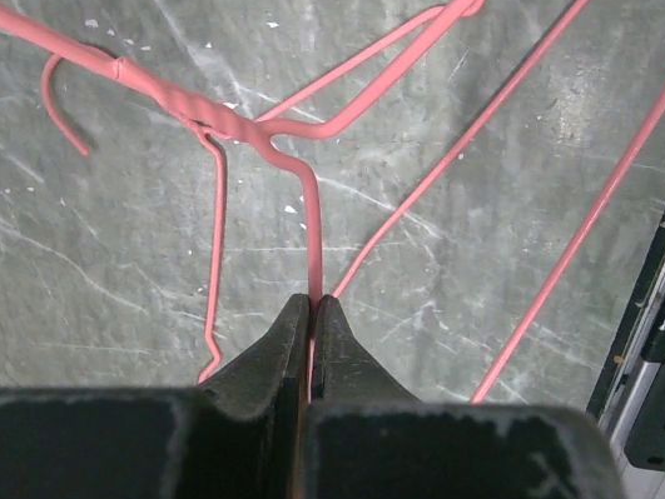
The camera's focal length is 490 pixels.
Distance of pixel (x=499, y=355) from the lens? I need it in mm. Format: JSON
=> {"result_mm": 319}
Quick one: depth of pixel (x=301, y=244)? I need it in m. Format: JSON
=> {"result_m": 0.300}
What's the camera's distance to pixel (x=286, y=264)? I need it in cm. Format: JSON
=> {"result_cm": 30.7}
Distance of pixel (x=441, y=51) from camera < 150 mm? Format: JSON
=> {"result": false}
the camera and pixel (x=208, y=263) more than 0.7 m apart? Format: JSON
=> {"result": false}
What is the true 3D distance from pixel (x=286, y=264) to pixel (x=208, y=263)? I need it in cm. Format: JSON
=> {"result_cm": 5.0}
